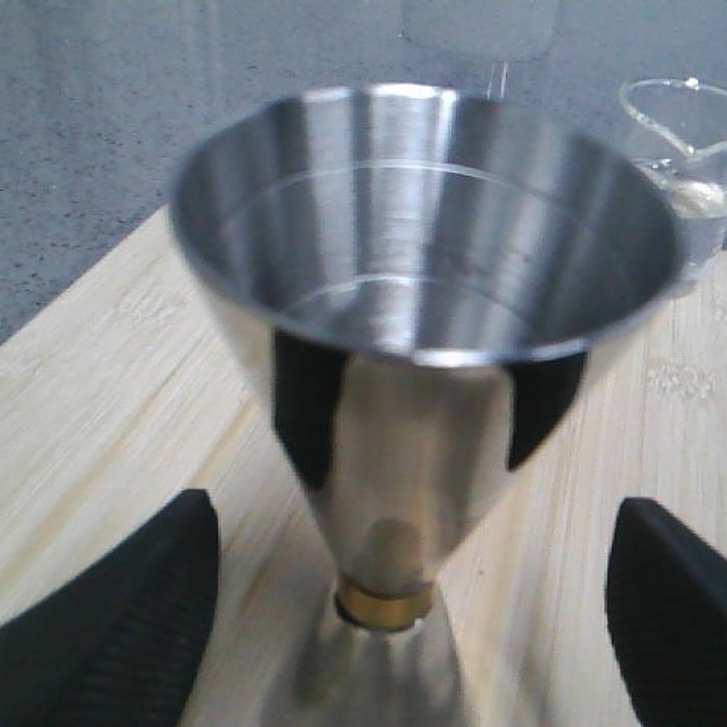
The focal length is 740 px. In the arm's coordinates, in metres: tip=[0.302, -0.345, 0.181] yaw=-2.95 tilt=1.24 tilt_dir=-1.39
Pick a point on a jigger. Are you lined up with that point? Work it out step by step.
Jigger: pixel (417, 256)
Going straight down, the gripper lands at: (417, 545)
Offset right in the image ~ -0.003 m
Offset up in the image ~ 0.010 m
Image right, in the arm's axes = (cos(yaw), sin(yaw)) = (cos(-2.95), sin(-2.95)) = (-0.982, -0.190)
Image up, in the arm's axes = (-sin(yaw), cos(yaw)) = (0.190, -0.982)
Move = offset right * image right + offset up * image up = -0.003 * (-0.982, -0.190) + 0.010 * (0.190, -0.982) = (0.005, -0.009) m
Target = tip + move = (0.302, -0.345) + (0.005, -0.009) = (0.307, -0.354) m
Distance to move = sqrt(0.005**2 + (-0.009)**2) = 0.010 m
Lined up (within 0.02 m)? 0.010 < 0.02, so yes
